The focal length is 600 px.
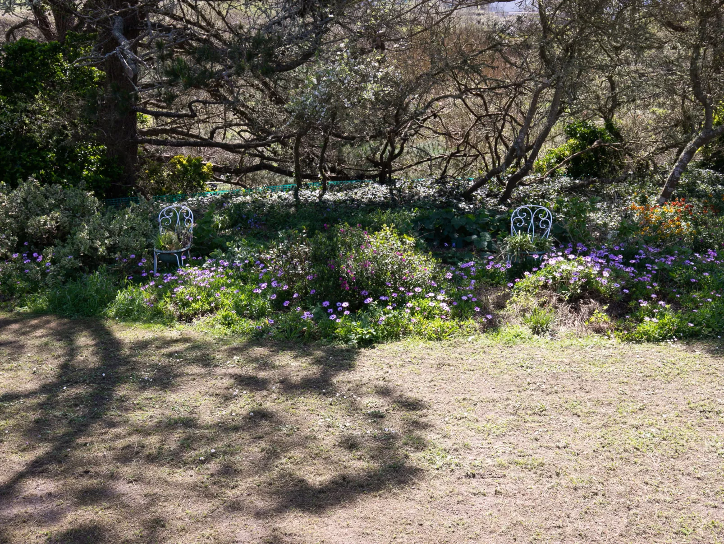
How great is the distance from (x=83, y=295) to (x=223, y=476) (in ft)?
10.8

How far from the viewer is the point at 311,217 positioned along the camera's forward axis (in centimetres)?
738

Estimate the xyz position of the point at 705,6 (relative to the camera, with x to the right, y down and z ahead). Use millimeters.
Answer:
(4621, -3562, 8039)

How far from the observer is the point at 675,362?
409cm

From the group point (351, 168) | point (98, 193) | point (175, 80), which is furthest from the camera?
point (351, 168)

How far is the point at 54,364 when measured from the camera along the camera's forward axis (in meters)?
4.18

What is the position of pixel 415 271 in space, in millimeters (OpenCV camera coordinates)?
(468, -8, 5191)

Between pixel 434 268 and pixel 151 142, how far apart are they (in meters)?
5.55

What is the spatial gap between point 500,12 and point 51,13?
7.62 m

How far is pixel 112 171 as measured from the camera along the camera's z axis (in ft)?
27.3

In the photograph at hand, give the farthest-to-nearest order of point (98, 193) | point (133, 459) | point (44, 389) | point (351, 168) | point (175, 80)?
1. point (351, 168)
2. point (98, 193)
3. point (175, 80)
4. point (44, 389)
5. point (133, 459)

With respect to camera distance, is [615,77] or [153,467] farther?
[615,77]

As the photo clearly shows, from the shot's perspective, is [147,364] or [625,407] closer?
[625,407]

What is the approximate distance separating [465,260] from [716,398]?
284cm

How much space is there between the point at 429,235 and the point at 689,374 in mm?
3352

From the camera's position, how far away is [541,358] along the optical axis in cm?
420

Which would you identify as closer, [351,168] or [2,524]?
[2,524]

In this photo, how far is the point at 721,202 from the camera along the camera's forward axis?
27.7ft

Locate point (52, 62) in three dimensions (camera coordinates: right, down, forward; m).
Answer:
(-4.17, -2.82, 8.04)

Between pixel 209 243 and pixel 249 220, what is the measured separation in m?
0.89

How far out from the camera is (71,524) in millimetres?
2484

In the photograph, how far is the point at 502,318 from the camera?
16.1 ft

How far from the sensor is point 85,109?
7.58 metres
